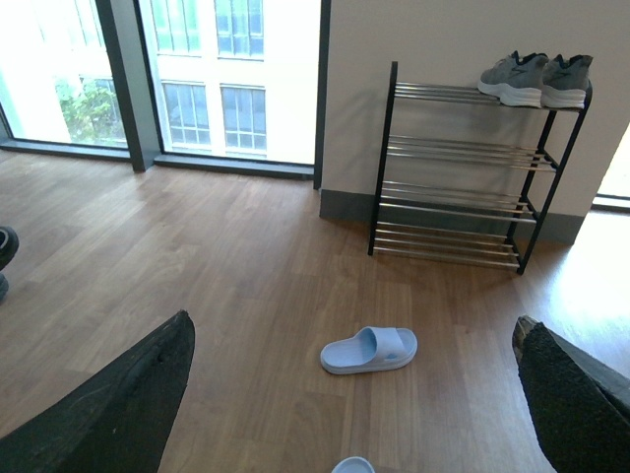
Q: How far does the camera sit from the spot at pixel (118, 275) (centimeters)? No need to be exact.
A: approximately 107 centimeters
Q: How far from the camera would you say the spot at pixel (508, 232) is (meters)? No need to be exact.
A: approximately 1.26 meters
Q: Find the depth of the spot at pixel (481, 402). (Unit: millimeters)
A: approximately 750 millimeters
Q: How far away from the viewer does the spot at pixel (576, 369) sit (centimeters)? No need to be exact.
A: approximately 8 centimeters
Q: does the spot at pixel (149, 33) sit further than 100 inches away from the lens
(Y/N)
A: N
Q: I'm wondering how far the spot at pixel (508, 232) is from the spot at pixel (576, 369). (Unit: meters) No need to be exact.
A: approximately 1.32 meters
